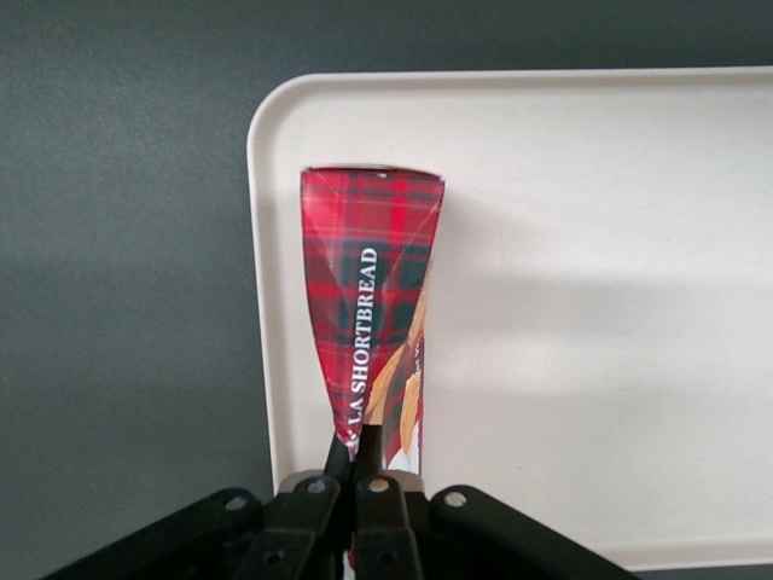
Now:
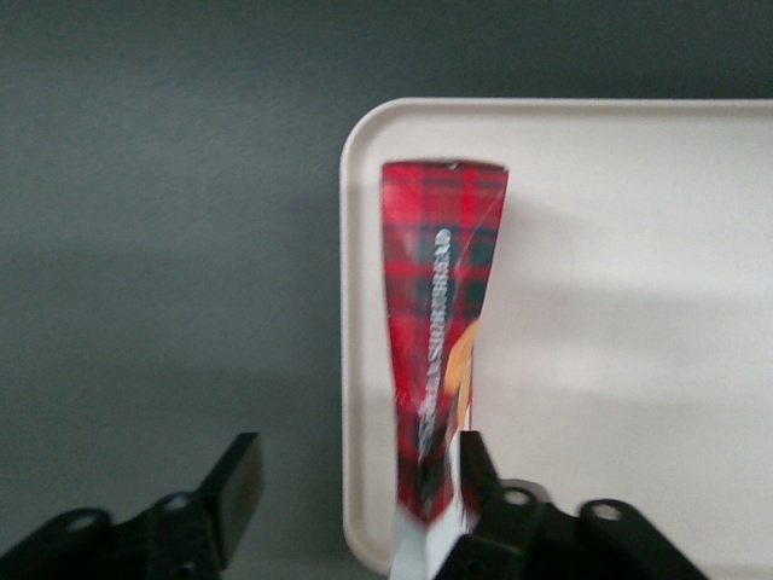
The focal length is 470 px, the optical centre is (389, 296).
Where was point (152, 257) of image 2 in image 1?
[45, 260]
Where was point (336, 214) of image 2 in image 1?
[248, 204]
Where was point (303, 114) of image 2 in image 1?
[204, 95]
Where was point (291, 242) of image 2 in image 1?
[201, 236]
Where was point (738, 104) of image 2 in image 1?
[657, 75]
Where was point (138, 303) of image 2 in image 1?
[32, 312]
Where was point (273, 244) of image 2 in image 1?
[181, 240]
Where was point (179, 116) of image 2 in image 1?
[63, 100]
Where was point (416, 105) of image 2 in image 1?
[325, 83]
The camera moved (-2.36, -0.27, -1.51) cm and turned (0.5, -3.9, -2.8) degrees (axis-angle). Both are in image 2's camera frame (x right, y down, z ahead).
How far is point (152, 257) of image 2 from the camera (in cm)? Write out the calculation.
Same point in image 1: (45, 260)
Lens distortion: small
With the camera's turn undone = (45, 260) rotated by (-0.5, 3.9, 2.8) degrees = (94, 250)
Disparity in x = 94 − 152 = -58 px
Pixels from centre = 94 − 389 = -295 px
Depth = (focal length × move right − pixels from centre × move ahead) / disparity = (470 × (-2.36) − (-295) × (-1.51)) / (-58) = (-1109.2 − 445.45) / (-58) = -1554.65 / (-58) = 26.8 cm
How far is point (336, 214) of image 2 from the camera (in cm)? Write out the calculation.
Same point in image 1: (248, 204)
Lens distortion: small
With the camera's turn undone = (248, 204) rotated by (-0.5, 3.9, 2.8) degrees = (287, 204)
Disparity in x = 287 − 336 = -49 px
Pixels from centre = 287 − 389 = -102 px
Depth = (focal length × move right − pixels from centre × move ahead) / disparity = (470 × (-2.36) − (-102) × (-1.51)) / (-49) = (-1109.2 − 154.02) / (-49) = -1263.22 / (-49) = 25.8 cm
